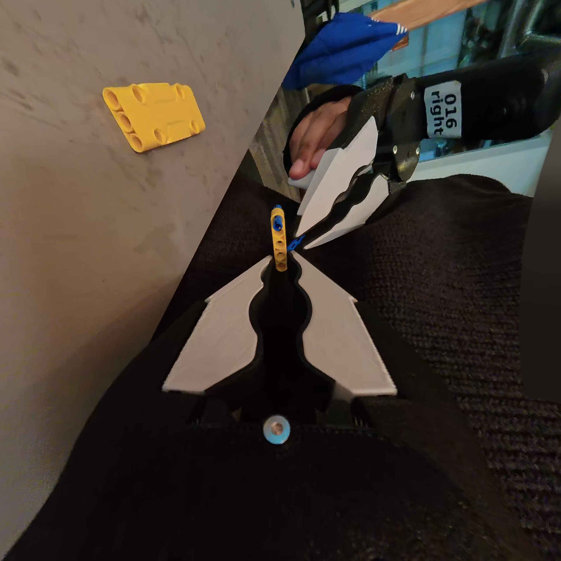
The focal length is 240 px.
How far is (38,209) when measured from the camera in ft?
0.25

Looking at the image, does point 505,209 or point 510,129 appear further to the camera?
point 505,209

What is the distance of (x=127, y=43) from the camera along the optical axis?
4.25 inches

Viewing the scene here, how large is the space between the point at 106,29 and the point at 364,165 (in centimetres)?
15.5

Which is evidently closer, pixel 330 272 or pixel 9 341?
pixel 9 341

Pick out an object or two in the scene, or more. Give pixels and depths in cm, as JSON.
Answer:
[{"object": "thin yellow beam", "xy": [279, 240], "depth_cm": 13.7}, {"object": "flat yellow panel", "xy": [153, 115], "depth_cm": 11.0}, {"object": "grey table", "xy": [76, 242], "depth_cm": 8.5}]

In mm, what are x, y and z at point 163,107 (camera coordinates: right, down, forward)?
(-58, -85, 115)

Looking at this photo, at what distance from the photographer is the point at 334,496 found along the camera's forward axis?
43mm

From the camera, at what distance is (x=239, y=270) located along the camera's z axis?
151mm

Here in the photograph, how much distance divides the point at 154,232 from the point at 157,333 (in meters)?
0.05

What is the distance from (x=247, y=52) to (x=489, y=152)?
323.1cm

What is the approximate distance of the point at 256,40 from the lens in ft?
0.79

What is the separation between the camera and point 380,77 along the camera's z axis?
4394mm

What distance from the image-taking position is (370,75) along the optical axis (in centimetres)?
461.0

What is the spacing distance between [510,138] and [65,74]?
244mm

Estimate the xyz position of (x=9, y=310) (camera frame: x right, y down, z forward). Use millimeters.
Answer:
(-79, 9, 69)

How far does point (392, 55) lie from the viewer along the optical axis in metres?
4.41
